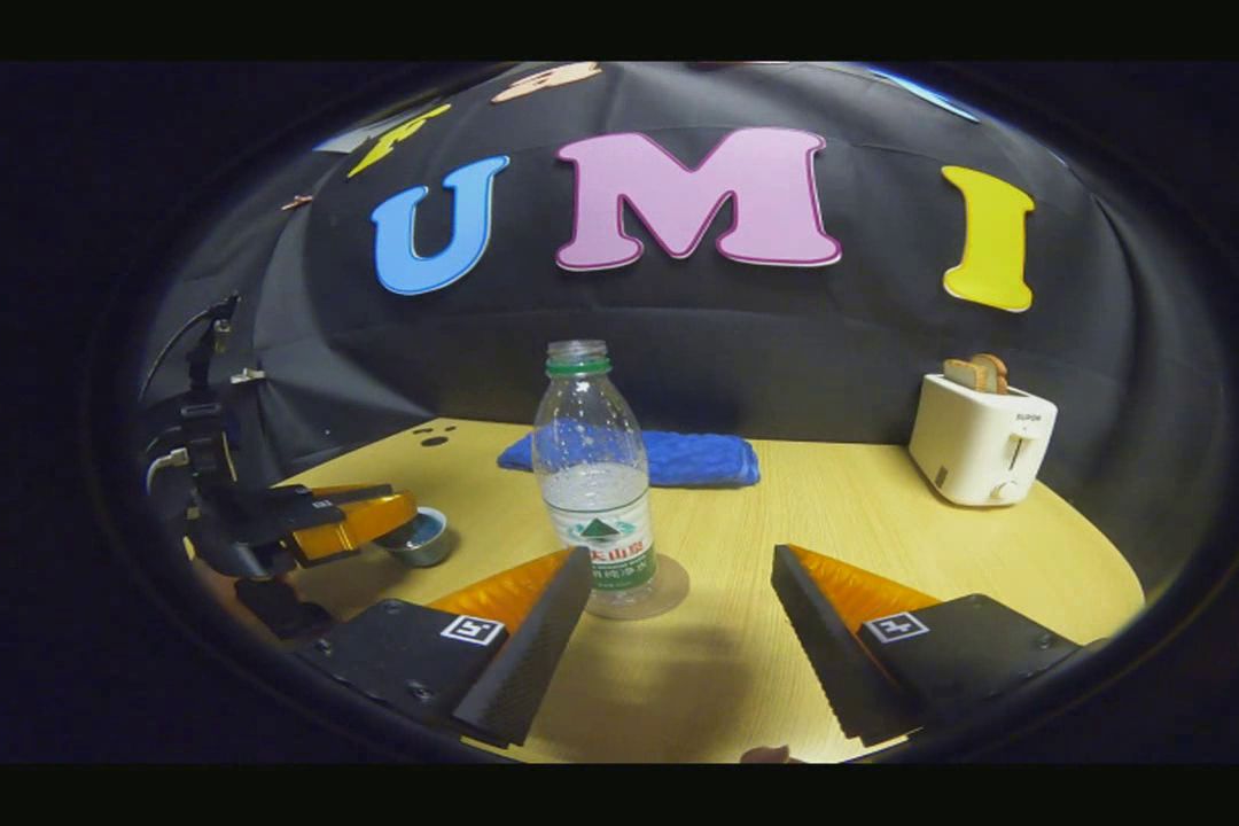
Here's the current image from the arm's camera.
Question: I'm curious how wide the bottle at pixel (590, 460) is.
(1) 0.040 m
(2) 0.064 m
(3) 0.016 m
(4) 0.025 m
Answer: 2

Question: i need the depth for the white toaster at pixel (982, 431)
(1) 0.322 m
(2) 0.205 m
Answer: 1

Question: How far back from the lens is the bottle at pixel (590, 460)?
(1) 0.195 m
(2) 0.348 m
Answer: 1

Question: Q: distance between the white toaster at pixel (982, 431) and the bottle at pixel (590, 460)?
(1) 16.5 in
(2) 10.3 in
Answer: 1

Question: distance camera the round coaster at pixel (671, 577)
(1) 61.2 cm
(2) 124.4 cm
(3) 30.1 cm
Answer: 3

